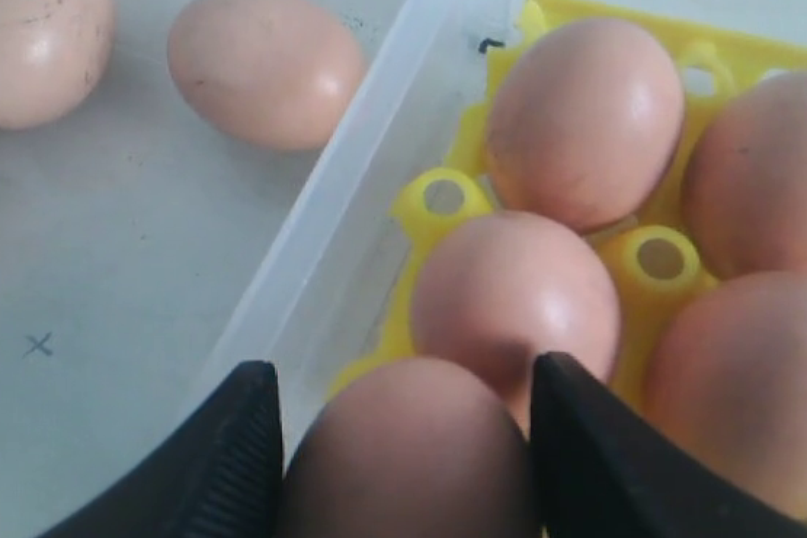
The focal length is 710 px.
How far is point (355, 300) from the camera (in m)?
0.204
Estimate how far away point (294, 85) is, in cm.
18.1
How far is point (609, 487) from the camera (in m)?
0.082
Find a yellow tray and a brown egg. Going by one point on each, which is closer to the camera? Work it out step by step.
Yellow tray: pixel (647, 253), depth ≈ 15.7 cm
Brown egg: pixel (407, 493), depth ≈ 9.3 cm
Comparison: 9.3 < 15.7
Closer: brown egg
